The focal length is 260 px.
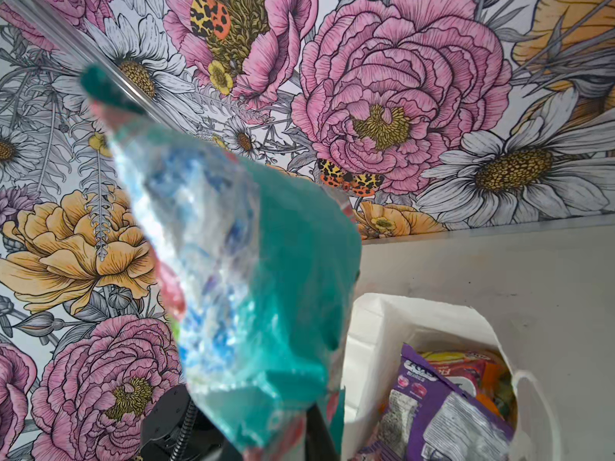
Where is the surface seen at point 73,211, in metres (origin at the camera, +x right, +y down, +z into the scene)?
(-0.532, -0.040, 0.530)

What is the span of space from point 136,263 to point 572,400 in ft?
2.741

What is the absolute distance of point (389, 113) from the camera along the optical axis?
483 millimetres

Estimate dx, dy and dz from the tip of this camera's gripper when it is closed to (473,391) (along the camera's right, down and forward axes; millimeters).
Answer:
(194, 112, 210)

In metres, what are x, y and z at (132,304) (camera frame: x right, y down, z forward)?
(-0.439, 0.175, 0.592)

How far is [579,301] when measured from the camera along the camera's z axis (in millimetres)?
442

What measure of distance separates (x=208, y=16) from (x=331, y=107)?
0.259 metres

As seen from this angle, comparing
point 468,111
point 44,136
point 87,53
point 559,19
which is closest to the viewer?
point 559,19

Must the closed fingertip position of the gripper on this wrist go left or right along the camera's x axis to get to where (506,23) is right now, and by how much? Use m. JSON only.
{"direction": "right", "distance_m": 0.243}

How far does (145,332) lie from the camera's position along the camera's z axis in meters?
0.604

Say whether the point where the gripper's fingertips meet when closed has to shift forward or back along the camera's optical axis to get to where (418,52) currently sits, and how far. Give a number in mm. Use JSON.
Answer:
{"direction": "forward", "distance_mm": 309}

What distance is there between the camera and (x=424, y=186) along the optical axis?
1.911 ft

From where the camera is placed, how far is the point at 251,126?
0.619 m

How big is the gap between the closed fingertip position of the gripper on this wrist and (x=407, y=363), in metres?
0.308

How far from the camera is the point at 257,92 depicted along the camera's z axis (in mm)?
537

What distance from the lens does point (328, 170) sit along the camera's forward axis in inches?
25.34

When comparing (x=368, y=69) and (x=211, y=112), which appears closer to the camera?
(x=368, y=69)

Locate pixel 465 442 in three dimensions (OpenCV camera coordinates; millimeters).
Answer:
(147, 188, 253)

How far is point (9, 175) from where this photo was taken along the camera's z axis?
1.518 feet

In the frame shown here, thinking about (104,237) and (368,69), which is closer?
(368,69)

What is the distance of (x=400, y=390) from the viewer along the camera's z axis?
0.318m

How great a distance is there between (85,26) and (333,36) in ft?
1.851

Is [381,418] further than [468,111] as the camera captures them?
No

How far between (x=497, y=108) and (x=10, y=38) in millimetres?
921

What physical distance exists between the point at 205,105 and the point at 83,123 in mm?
290

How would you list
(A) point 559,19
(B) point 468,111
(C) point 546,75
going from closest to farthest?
(A) point 559,19 → (C) point 546,75 → (B) point 468,111

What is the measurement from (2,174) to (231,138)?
1.565 ft
